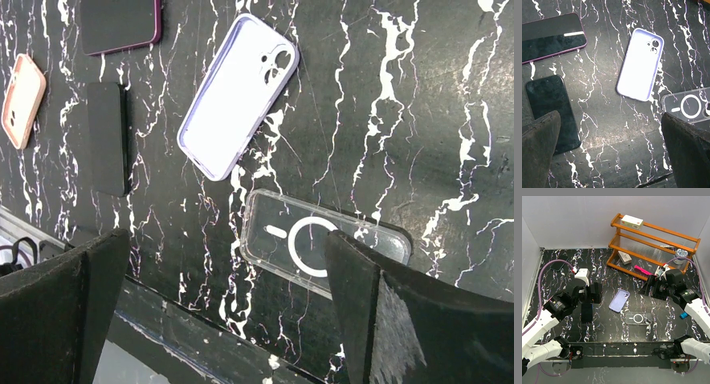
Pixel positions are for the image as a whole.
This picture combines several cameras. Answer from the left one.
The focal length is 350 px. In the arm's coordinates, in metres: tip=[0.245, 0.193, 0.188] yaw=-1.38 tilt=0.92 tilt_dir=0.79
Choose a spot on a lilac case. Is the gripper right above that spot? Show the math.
Lilac case: pixel (239, 95)
Where the gripper would land: (355, 189)
Error right in the picture: about -0.114 m
Error up in the picture: about 0.085 m
Picture right, in the arm's axes = (cos(yaw), sin(yaw)) = (cos(-1.38), sin(-1.38)) = (0.190, -0.982)
Picture up, in the arm's axes = (-sin(yaw), cos(yaw)) = (0.982, 0.190)
Move = error right * picture right + error up * picture up = -0.114 * (0.190, -0.982) + 0.085 * (0.982, 0.190) = (0.062, 0.128) m
New position = tip + move = (0.245, 0.193) + (0.062, 0.128) = (0.307, 0.321) m
Distance to move = sqrt(0.062^2 + 0.128^2) = 0.142 m
Lined up (within 0.02 m)? 0.142 >= 0.02, so no
